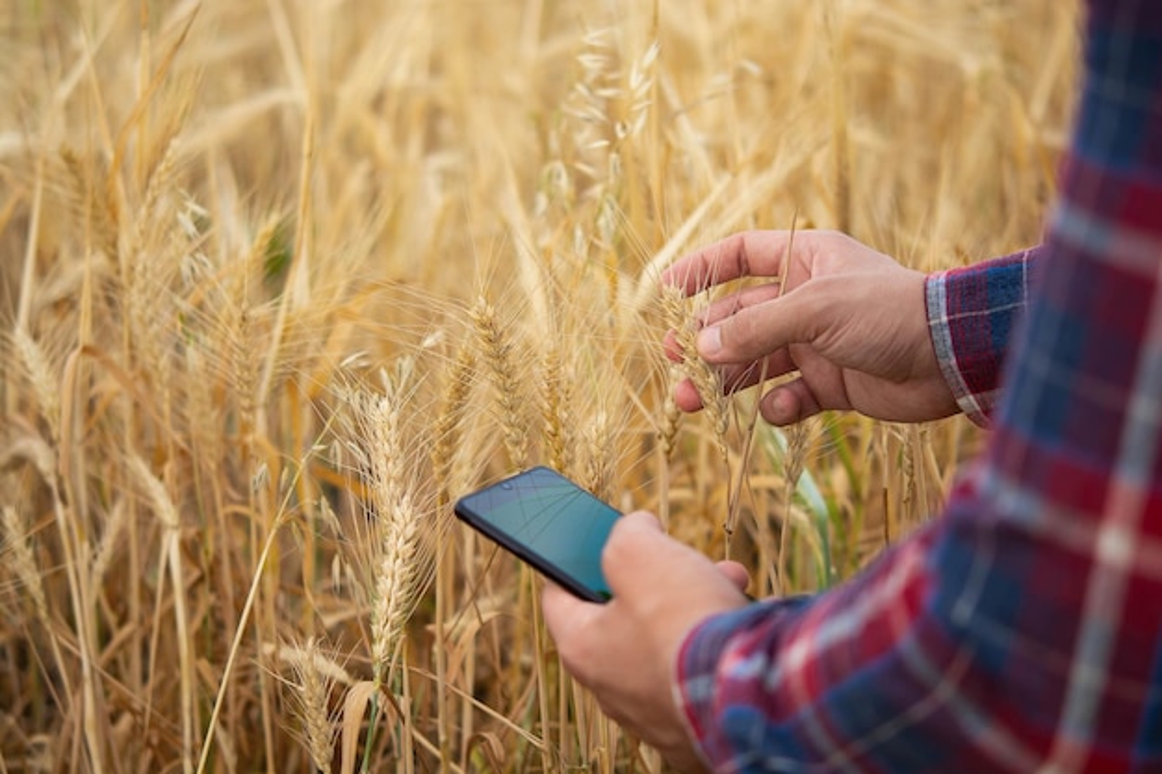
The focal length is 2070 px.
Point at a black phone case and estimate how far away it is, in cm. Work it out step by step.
Pixel: (520, 548)
Edges: (472, 492), (604, 602)
Size in pixels = √((604 − 472)² + (602 − 492)²) = 172 px
Real size ≈ 8.8 cm
Depth = focal length × real size ÷ size in pixels = 2070 × 8.8 ÷ 172 = 105.9 cm
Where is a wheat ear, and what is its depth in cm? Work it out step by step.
Pixel: (698, 368)
Edges: (667, 286), (728, 466)
Size in pixels = √((728 − 667)² + (466 − 286)²) = 190 px
Real size ≈ 11.1 cm
Depth = focal length × real size ÷ size in pixels = 2070 × 11.1 ÷ 190 = 120.9 cm
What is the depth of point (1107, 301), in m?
0.82
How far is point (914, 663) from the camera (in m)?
0.85
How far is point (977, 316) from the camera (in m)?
1.25
